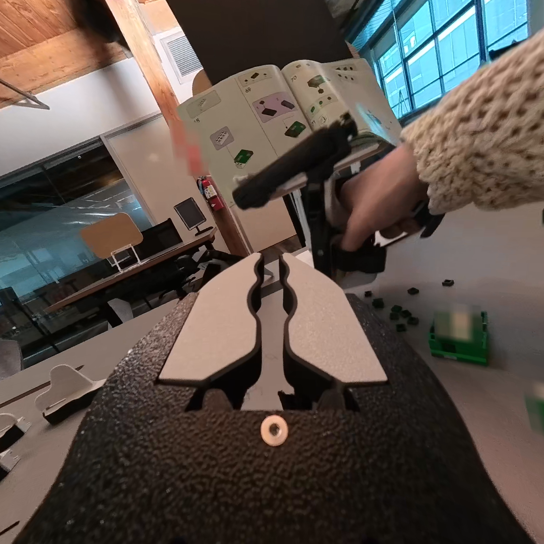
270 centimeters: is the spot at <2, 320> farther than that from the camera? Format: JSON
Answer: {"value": true}
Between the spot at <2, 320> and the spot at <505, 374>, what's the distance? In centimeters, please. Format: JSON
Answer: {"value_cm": 565.4}
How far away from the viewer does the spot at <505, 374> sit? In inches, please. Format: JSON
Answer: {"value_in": 5.8}
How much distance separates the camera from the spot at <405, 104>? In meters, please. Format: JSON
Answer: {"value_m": 4.775}
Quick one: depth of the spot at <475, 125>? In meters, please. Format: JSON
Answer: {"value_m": 0.132}
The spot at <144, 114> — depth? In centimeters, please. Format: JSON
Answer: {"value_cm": 313.4}
